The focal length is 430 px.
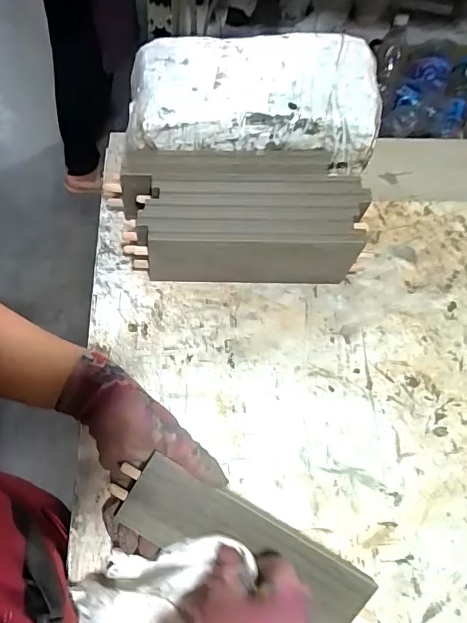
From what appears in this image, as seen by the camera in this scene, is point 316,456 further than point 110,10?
No

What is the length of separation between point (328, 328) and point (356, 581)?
246 mm

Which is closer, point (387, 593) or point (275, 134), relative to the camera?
point (387, 593)

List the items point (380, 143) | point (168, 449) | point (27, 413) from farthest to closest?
1. point (27, 413)
2. point (380, 143)
3. point (168, 449)

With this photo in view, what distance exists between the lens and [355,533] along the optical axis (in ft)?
1.210

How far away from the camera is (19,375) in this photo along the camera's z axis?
1.003 ft

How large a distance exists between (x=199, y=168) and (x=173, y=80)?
0.086m

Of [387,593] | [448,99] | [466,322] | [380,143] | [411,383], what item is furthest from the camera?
[448,99]

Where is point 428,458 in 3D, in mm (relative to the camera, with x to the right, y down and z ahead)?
(179, 145, 416)

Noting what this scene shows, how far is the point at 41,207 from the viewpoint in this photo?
1762mm

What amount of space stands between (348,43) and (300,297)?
9.34 inches

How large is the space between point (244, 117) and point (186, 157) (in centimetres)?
6.3

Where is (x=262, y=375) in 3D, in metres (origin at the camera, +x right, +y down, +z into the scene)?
(0.025, 0.071, 0.439)

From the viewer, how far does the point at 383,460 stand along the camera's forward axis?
40.9 cm

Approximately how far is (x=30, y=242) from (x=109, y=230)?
145.5 cm

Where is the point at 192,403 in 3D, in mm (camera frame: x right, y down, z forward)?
(-42, 93, 407)

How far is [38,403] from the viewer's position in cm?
32.6

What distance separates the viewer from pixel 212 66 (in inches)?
19.16

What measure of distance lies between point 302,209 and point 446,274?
0.604 ft

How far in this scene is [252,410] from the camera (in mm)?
417

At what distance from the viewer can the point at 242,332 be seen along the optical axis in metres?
0.460

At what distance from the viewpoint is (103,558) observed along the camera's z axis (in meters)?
0.321
